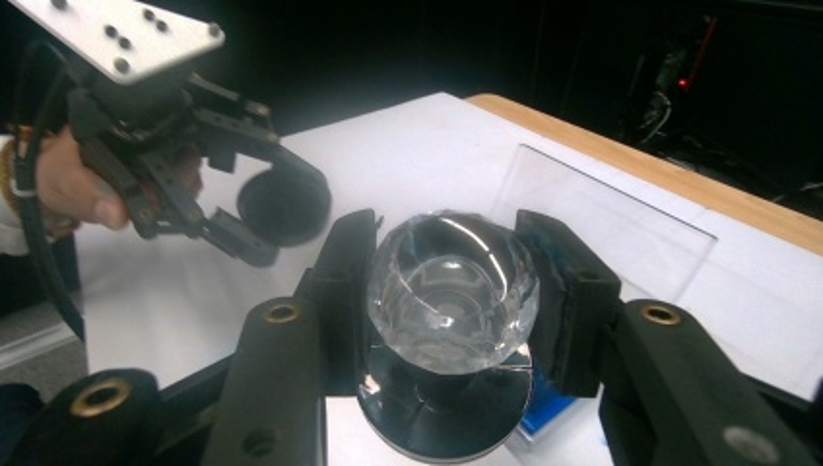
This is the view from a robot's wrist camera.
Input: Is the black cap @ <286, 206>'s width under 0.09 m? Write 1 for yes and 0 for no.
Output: 1
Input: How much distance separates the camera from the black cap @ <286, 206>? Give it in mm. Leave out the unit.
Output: 240
